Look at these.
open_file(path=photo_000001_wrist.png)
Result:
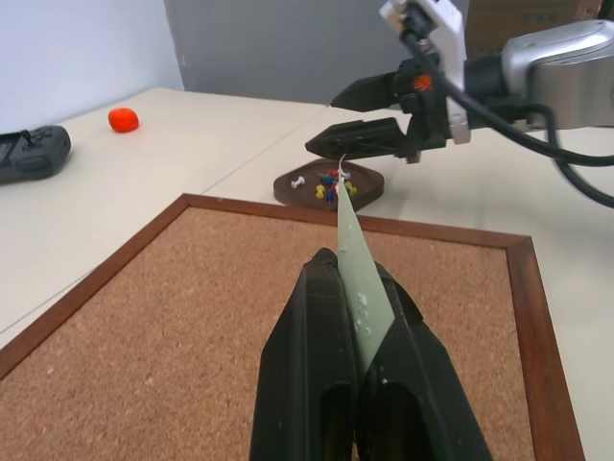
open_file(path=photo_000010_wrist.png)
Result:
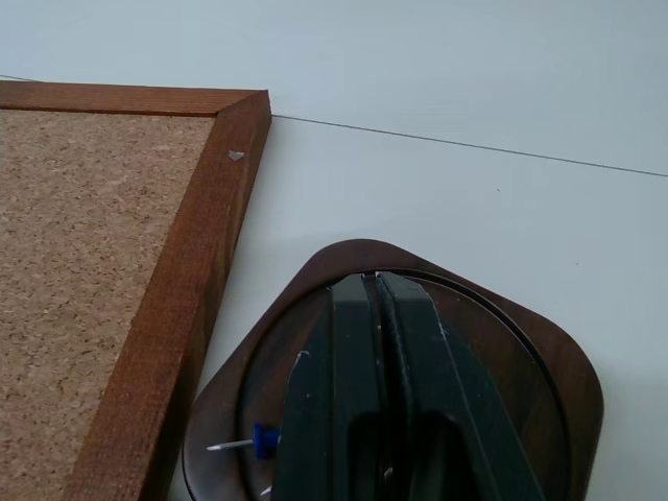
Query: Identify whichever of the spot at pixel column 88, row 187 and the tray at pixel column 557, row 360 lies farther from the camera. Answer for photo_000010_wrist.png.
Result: spot at pixel column 88, row 187
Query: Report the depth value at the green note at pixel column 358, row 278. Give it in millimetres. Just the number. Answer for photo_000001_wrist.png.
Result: 76
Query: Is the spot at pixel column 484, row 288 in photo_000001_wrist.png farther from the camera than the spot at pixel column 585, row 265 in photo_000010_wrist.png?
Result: yes
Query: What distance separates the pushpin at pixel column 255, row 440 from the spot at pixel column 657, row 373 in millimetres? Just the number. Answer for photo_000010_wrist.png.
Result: 119
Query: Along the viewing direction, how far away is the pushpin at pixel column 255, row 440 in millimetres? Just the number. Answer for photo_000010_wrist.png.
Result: 103
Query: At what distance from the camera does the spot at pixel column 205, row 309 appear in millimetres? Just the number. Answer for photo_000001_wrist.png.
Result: 231
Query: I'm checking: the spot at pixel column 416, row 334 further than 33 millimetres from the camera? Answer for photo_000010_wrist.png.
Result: yes
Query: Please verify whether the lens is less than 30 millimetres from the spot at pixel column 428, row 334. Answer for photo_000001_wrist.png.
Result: no
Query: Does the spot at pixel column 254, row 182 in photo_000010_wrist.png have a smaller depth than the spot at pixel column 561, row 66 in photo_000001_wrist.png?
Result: yes
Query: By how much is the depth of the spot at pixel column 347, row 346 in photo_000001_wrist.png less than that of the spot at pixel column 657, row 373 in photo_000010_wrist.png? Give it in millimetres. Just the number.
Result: 60
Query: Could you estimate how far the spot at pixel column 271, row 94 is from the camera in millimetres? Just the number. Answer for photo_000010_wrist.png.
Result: 208
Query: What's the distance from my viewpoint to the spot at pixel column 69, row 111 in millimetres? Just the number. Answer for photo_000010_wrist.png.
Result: 185
